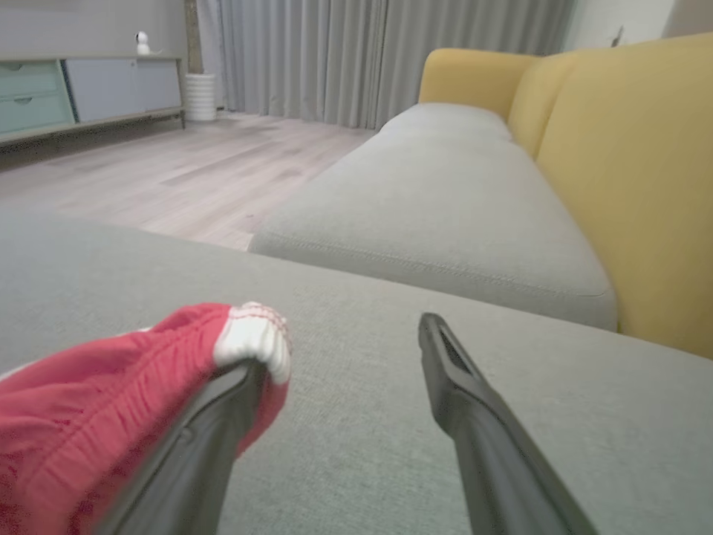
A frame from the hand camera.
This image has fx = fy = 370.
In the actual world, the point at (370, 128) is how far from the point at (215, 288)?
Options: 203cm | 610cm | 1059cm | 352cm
352cm
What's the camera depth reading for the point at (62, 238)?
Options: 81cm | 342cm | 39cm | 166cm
39cm
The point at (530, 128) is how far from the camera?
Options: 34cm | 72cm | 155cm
155cm
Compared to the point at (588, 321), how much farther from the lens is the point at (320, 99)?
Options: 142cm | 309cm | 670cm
309cm
